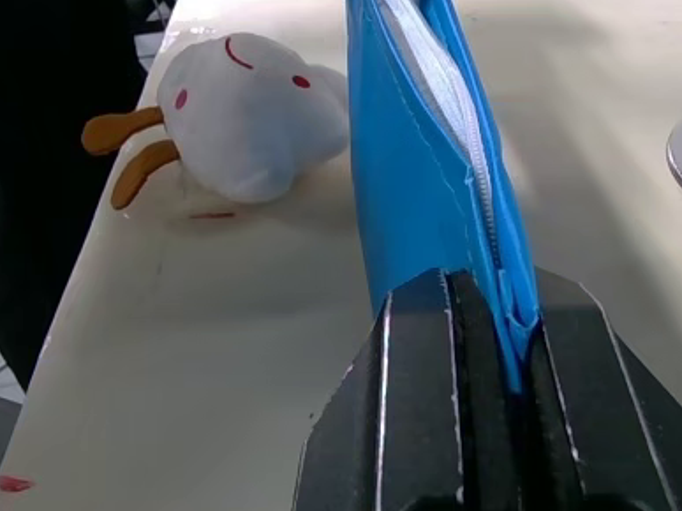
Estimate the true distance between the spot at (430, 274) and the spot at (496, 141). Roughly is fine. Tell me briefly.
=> Straight line: 1 in.
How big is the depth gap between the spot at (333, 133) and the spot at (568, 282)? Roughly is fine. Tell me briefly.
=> by 7 in
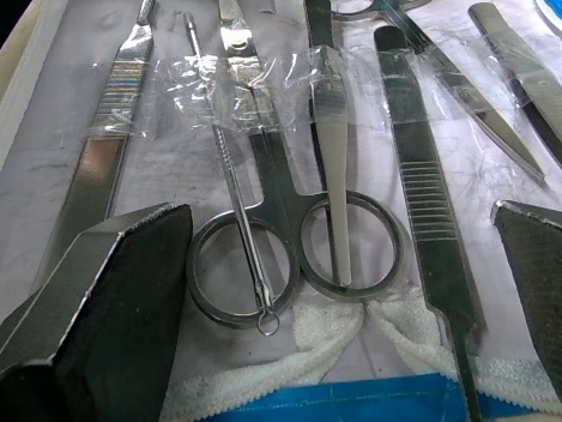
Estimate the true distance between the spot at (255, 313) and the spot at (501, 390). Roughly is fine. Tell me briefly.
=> Straight line: 2 in.
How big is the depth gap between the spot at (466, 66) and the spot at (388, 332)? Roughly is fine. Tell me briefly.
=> by 2 in
